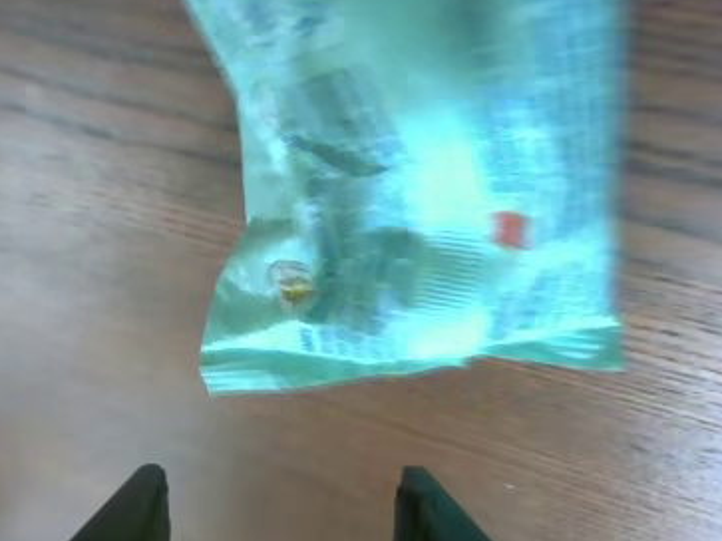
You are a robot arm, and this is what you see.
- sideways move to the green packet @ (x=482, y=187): 36 mm to the right
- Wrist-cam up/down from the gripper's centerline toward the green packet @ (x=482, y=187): up
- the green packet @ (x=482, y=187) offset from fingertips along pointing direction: 37 mm
